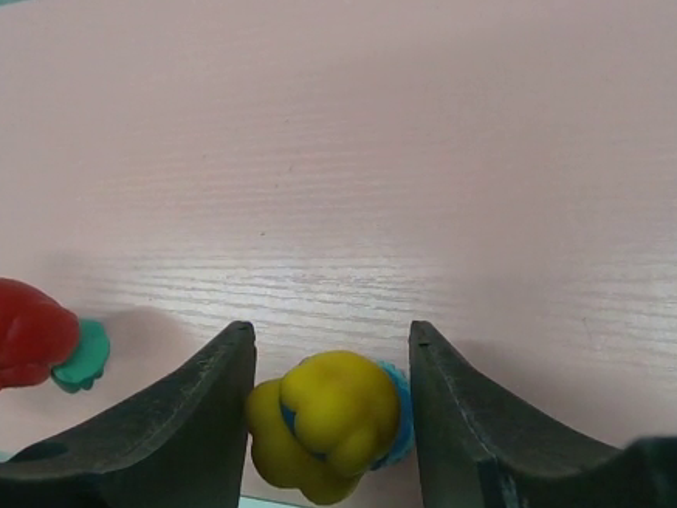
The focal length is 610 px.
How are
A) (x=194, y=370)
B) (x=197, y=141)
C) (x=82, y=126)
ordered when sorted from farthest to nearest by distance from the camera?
(x=82, y=126)
(x=197, y=141)
(x=194, y=370)

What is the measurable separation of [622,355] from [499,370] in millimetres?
29

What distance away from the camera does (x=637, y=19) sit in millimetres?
160

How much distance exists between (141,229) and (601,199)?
14.5 cm

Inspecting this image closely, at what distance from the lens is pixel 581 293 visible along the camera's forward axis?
0.493 ft

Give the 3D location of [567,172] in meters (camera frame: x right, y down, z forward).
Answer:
(0.060, -0.021, 0.158)

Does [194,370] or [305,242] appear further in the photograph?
[305,242]

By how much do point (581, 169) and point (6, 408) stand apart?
0.668 ft

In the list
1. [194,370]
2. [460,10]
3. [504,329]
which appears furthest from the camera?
[460,10]

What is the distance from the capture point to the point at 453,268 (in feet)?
0.539

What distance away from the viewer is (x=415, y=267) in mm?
168

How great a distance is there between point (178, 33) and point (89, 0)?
5.2 cm

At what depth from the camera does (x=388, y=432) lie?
123mm

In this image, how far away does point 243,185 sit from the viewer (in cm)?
19.6

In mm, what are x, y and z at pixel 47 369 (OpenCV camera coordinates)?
(-84, 33, 178)

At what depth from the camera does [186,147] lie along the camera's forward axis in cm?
20.8

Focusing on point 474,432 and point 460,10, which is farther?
point 460,10

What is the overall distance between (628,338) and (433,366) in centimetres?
6.5

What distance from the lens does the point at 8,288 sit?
0.560ft

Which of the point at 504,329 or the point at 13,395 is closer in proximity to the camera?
the point at 504,329

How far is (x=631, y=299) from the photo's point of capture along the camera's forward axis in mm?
146

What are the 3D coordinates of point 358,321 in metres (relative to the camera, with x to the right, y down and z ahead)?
(0.006, 0.019, 0.171)

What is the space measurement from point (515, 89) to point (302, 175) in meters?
0.067
